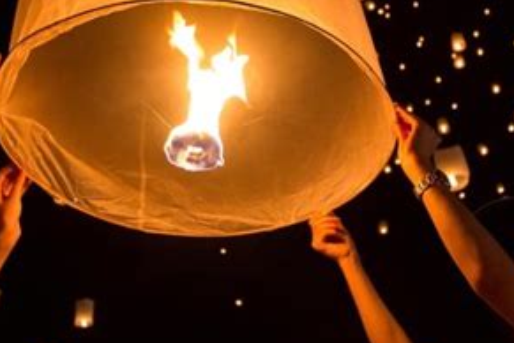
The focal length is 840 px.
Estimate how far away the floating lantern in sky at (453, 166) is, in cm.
389.1
